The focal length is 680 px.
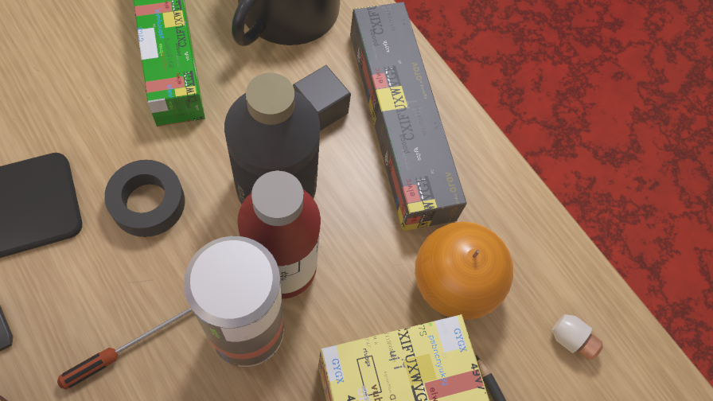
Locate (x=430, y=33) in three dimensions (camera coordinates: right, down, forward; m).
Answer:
(0.164, -0.372, 1.509)

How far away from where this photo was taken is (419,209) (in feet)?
1.660

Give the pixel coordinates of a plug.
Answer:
(577,336)

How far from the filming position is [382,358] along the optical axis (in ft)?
1.424

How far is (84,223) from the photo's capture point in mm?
520

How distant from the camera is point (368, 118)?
0.577m

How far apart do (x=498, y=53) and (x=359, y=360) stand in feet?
3.914

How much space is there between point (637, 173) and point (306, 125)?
114.3 cm

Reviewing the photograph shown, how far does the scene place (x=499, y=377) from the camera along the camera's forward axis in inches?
19.65

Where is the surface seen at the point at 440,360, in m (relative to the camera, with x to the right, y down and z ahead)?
(0.054, 0.103, 0.437)

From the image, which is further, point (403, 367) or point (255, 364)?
point (255, 364)

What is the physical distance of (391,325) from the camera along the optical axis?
1.666ft

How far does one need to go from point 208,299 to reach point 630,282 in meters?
1.129

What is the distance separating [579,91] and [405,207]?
1092 millimetres

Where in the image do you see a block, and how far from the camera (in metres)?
(325,95), 0.543 metres

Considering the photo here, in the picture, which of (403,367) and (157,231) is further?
(157,231)

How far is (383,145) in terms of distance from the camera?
21.77 inches

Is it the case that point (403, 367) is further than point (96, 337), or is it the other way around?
point (96, 337)

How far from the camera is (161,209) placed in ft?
1.671

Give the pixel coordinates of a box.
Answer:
(406,118)
